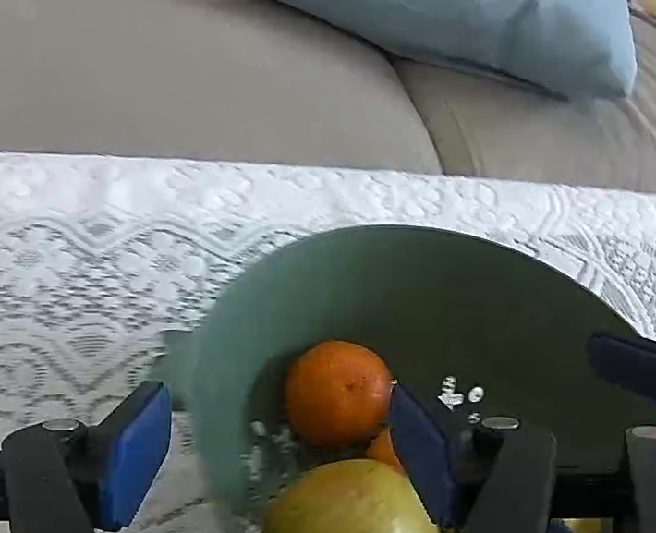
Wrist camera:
Comparing how far pixel (516, 480) and pixel (200, 526) are from the camera, the nearer is pixel (516, 480).
From the lens, pixel (304, 197) is about 46.1 centimetres away.
Comparing pixel (52, 300) with pixel (546, 40), the object at greater depth is pixel (546, 40).
